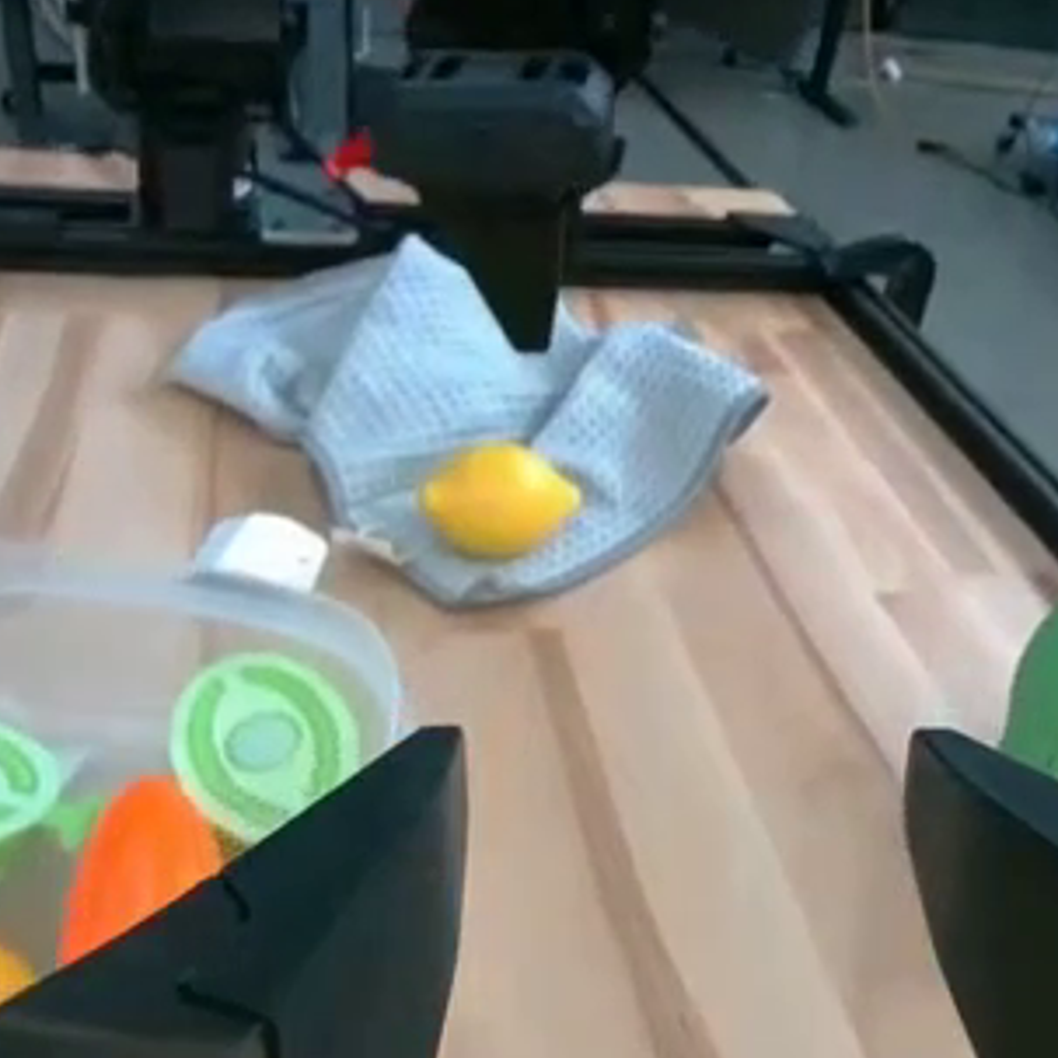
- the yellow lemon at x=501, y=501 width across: 0.048 m.
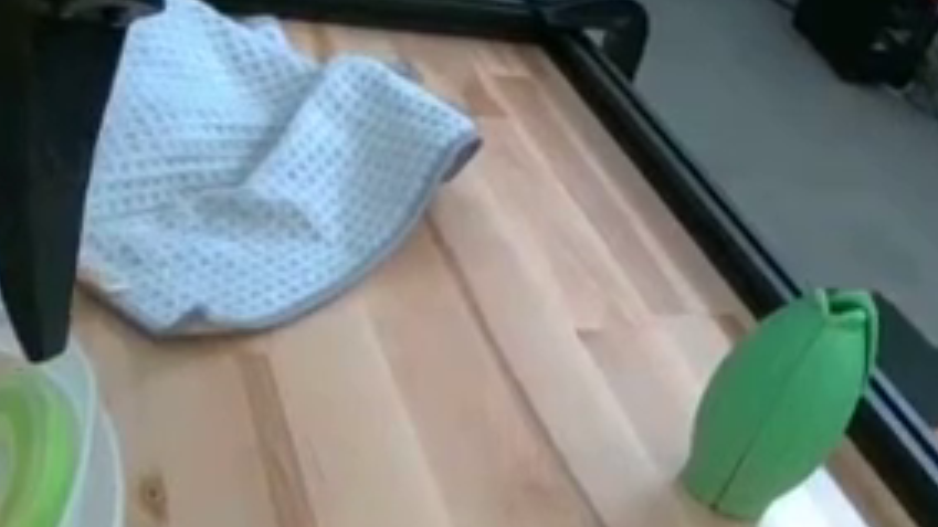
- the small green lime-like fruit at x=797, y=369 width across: 0.047 m.
